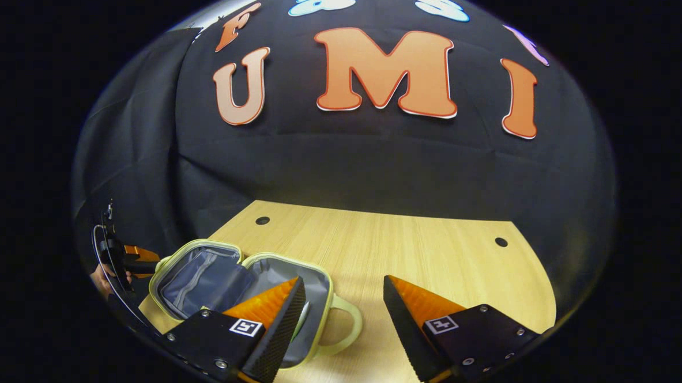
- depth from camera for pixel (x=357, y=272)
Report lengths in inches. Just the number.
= 15.9
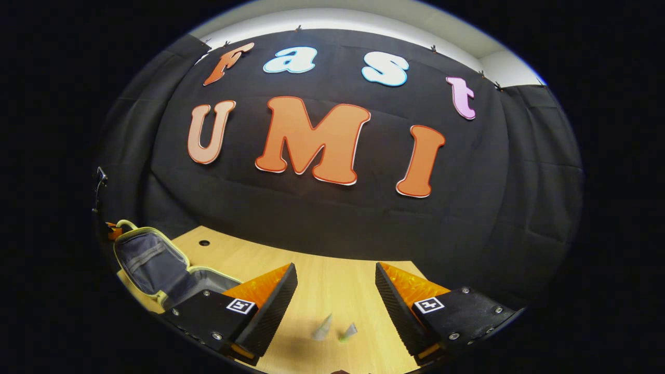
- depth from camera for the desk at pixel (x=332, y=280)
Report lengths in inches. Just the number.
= 20.5
